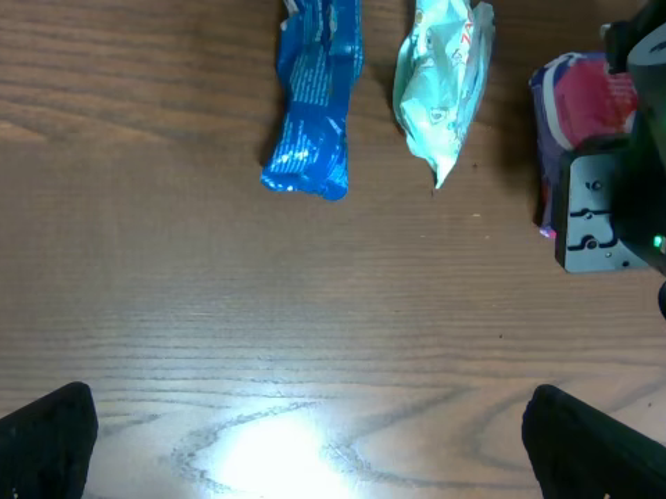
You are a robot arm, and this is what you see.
Where along the depth axis is pixel 124,200, counting from the camera? [centimetres] Roughly is fine. Tell me briefly.
It's roughly 28 cm from the lens.

Pixel 595,103 to pixel 242,268, how far? [centimetres] Roughly is fine. Tell me briefly.
The distance is about 25 cm.

I need to know if pixel 595,103 is closer than 10 cm to the camera. Yes or no?
no

Please compare pixel 591,240 and pixel 242,268 and say which is nearer to the camera. Tell me briefly.
Pretty sure it's pixel 591,240.

what depth is pixel 197,345 at
[centimetres] Roughly is fine. Tell me briefly.
Around 30 cm.

